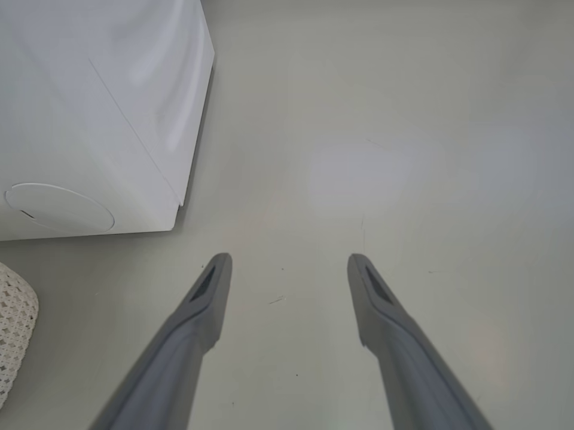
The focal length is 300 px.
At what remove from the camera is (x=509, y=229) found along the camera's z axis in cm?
33.2

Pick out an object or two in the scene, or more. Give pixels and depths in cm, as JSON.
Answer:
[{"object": "washing machine", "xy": [77, 96], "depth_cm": 21.1}]

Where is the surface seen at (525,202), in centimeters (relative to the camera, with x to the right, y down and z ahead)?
(28.2, -1.5, 35.0)

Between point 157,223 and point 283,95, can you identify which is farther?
point 283,95

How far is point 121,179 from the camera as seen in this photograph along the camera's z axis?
264 mm

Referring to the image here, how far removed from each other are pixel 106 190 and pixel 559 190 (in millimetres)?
506

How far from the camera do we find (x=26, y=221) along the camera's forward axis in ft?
1.05

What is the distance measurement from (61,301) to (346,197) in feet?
1.20

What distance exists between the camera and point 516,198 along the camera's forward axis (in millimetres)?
353

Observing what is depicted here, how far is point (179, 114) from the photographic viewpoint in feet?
1.31

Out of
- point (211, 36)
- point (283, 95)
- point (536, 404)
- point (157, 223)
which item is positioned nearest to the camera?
point (536, 404)

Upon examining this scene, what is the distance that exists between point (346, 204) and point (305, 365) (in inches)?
7.47

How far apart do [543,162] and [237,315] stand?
426 millimetres

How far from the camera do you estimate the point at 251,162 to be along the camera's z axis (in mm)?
431

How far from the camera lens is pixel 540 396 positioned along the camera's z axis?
242 millimetres

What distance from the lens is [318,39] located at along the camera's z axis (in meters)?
0.62

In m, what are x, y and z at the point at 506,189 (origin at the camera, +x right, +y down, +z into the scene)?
(0.268, -0.031, 0.362)

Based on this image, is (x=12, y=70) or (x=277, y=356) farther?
(x=277, y=356)
